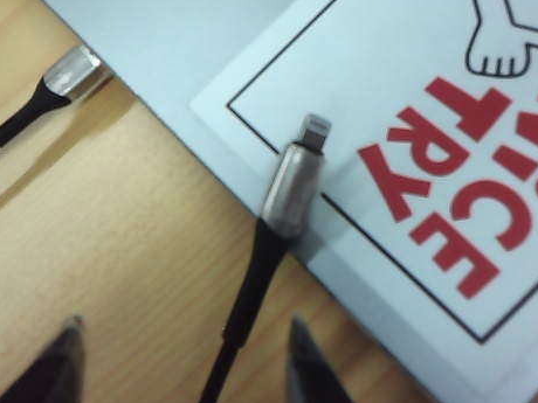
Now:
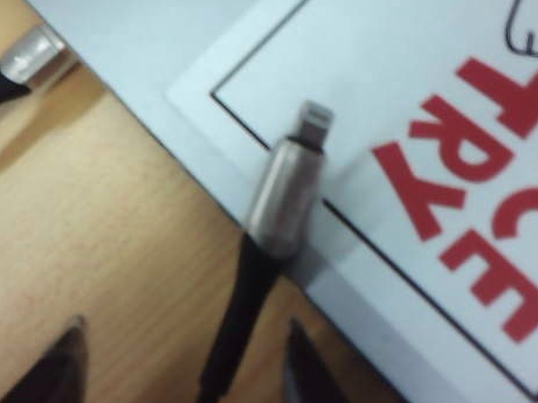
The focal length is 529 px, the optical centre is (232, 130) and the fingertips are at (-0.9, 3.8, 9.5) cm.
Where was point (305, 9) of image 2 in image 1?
[305, 37]
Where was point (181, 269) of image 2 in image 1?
[201, 250]
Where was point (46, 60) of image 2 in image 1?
[84, 75]
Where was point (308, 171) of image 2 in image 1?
[310, 169]
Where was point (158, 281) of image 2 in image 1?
[181, 260]
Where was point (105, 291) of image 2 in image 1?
[135, 270]
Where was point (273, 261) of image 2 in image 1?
[281, 239]
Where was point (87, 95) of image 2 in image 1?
[118, 104]
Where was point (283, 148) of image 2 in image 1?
[290, 151]
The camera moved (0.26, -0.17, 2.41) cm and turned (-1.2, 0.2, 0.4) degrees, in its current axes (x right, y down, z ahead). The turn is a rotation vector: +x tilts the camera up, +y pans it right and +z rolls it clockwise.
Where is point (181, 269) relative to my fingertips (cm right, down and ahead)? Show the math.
Match in image 1: (201, 250)
Lens distortion: small
Corrected for the turn = (201, 250) rotated by (1.2, -0.2, -0.4) degrees = (200, 239)
Shift in y = 239 - 269 = -30 px
Pixels from centre = 239 - 130 = 109 px
Depth = (focal length * move down - pixels from centre * move ahead) / shift = (529 * (-0.17) - 109 * 2.41) / (-30) = (-89.93 - 262.69) / (-30) = -352.62 / (-30) = 11.8 cm
Right of the camera = (x - centre x) * depth / focal length = (181 - 232) * 11.8 / 529 = -1.1 cm
Down from the camera = (y - centre y) * depth / focal length = (269 - 130) * 11.8 / 529 = 3.1 cm
From the fingertips = (right, down, depth) - fingertips = (-1.1, 3.1, 11.8) - (-0.9, 3.8, 9.5) = (-0.2, -0.7, 2.3) cm
Between the fingers? no
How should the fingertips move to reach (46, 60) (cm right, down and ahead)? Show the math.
Match in image 1: (84, 75)
Lens distortion: small
Corrected for the turn = (84, 75) rotated by (1.2, -0.2, -0.4) degrees = (81, 65)
Shift in x = 81 - 46 = 35 px
Pixels from centre = 81 - 232 = -151 px
Depth = (focal length * move right - pixels from centre * move ahead) / shift = (529 * 0.26 - (-151) * 2.41) / 35 = (137.54 - (-363.91)) / 35 = 501.45 / 35 = 14.3 cm
Right of the camera = (x - centre x) * depth / focal length = (46 - 232) * 14.3 / 529 = -5.0 cm
Down from the camera = (y - centre y) * depth / focal length = (60 - 130) * 14.3 / 529 = -1.9 cm
From the fingertips = (right, down, depth) - fingertips = (-5.0, -1.9, 14.3) - (-0.9, 3.8, 9.5) = (-4.1, -5.7, 4.8) cm
Between the fingers? no
